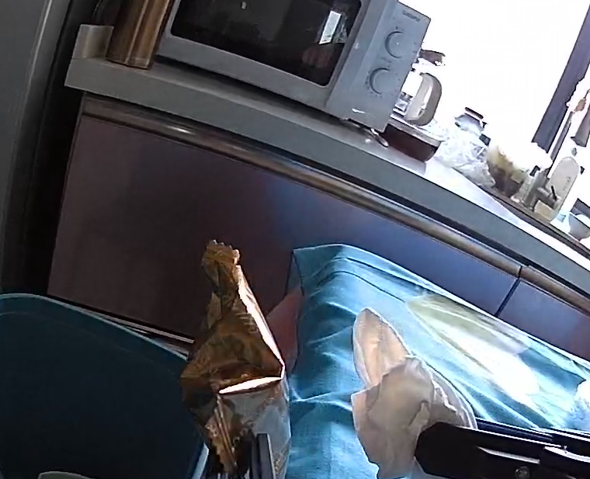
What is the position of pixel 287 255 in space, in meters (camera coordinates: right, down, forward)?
(-0.010, 0.023, 0.684)

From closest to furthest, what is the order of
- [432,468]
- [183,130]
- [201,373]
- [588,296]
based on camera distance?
[201,373]
[432,468]
[183,130]
[588,296]

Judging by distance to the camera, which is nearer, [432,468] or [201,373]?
[201,373]

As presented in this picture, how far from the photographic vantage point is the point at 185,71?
27.89 inches

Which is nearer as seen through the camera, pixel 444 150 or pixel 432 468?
pixel 432 468

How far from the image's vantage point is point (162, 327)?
2.330 ft

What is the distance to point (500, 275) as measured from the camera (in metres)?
0.738

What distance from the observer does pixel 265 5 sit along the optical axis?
0.715m

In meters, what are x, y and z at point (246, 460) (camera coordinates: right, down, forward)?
(-0.011, 0.053, 0.106)

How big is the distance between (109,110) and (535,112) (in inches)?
50.18

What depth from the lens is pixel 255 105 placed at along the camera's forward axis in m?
0.628

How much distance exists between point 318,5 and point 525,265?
0.536 meters

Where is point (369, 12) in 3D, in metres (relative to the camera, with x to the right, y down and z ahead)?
(0.127, -0.367, 0.704)

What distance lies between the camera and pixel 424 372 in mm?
152

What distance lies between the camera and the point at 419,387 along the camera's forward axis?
0.490ft

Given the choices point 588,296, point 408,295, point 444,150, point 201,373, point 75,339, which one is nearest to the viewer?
point 201,373

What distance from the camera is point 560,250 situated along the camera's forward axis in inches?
30.09

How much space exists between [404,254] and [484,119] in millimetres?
735

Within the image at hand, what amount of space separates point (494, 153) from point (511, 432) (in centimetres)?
115.3

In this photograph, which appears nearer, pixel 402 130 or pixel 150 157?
pixel 150 157

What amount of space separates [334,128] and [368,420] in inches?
24.26

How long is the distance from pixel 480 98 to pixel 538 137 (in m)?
0.240

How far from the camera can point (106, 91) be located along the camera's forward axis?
55.6 cm
